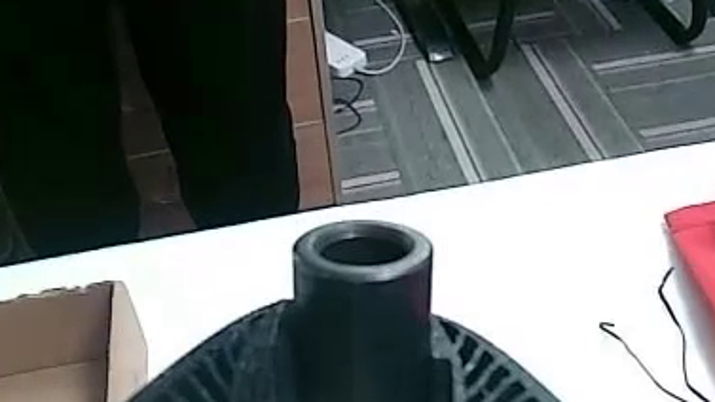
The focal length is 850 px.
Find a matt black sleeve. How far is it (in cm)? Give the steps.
Location: (359, 321)
Opposite edges: (296, 363), (431, 363)
Size in the image = 431 - 296 = 135 px
Real size ~ 2.1 cm
Distance from the camera = focal length * real size / size in the image = 850 * 2.1 / 135 = 13.2 cm
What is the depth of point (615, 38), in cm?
170.1
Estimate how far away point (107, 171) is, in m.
1.009
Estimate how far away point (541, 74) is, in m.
1.641
